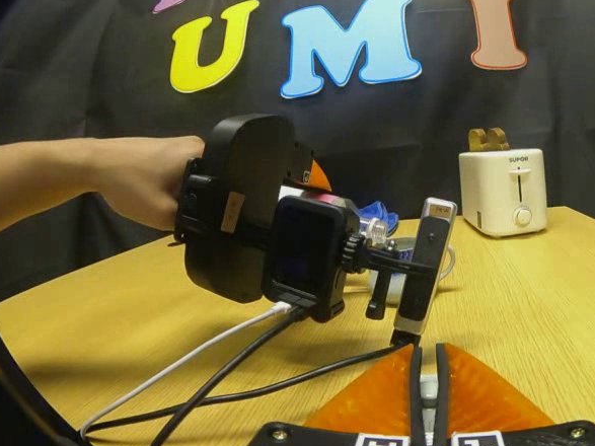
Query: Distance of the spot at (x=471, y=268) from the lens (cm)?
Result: 37.8
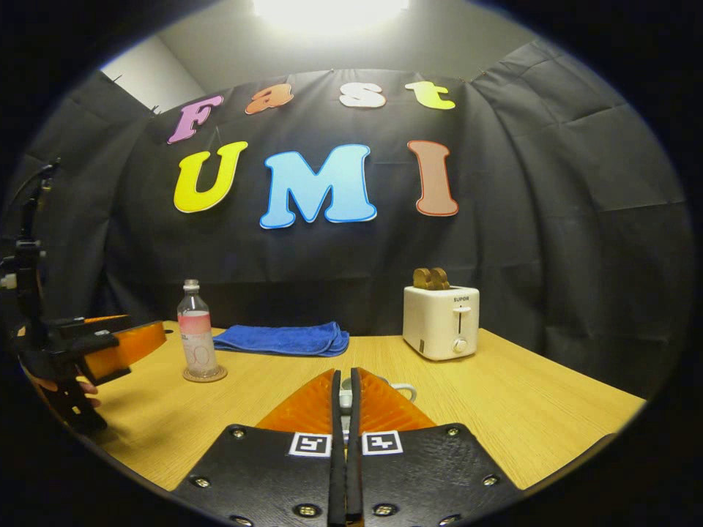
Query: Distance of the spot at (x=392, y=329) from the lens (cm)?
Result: 65.2
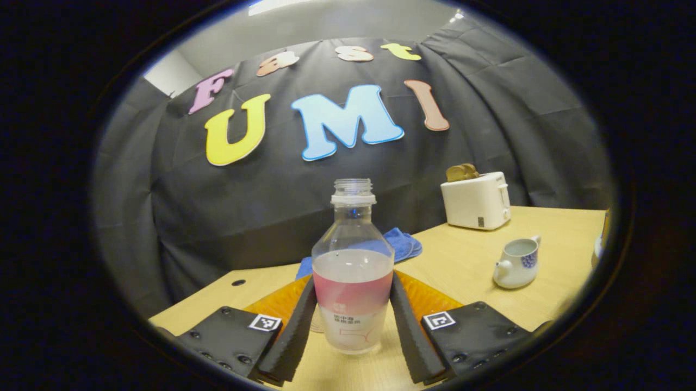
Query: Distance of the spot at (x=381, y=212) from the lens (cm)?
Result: 59.8
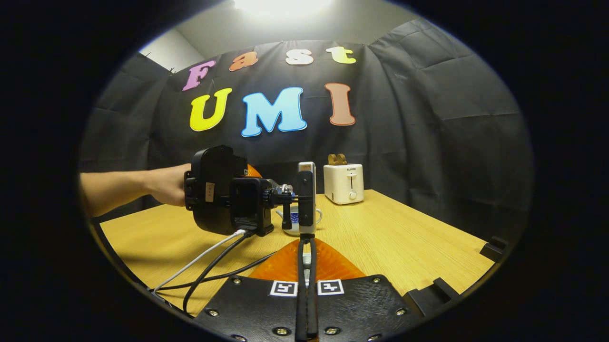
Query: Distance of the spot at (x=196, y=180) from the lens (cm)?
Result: 13.6
